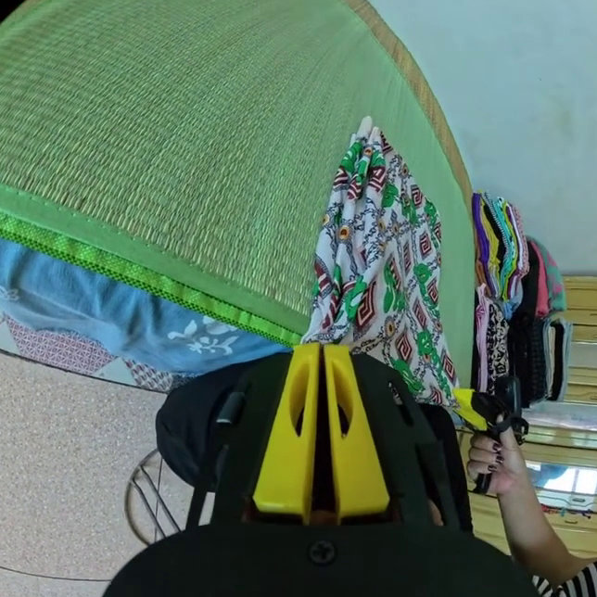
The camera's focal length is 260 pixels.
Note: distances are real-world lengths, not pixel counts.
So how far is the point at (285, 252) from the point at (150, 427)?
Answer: approx. 105.6 cm
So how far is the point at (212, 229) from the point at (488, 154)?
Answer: approx. 191.1 cm
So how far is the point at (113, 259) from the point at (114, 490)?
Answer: approx. 117.7 cm
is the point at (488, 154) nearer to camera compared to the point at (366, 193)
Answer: no
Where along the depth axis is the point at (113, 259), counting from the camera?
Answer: approx. 21.9 cm
